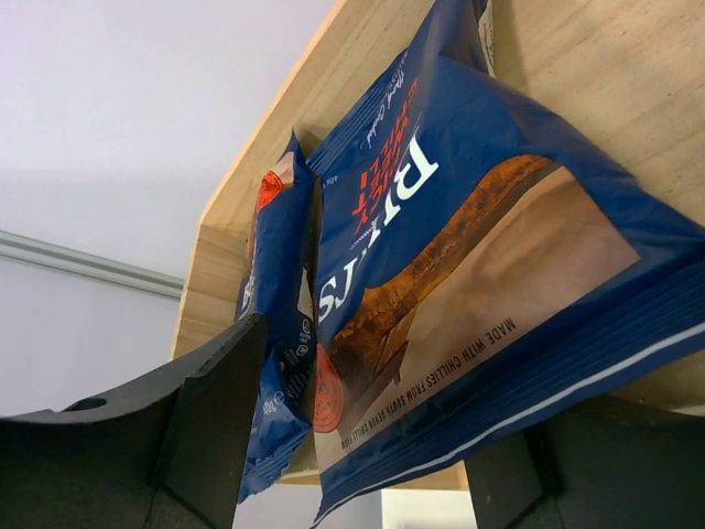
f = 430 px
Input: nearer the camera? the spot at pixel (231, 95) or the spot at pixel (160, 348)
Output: The spot at pixel (231, 95) is closer to the camera.
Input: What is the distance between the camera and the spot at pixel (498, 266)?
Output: Roughly 0.088 m from the viewpoint.
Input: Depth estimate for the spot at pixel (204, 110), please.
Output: Its depth is about 0.468 m.
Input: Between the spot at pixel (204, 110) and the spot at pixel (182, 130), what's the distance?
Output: Approximately 0.042 m.
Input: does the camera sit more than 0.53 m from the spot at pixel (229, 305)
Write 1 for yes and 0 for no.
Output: 0
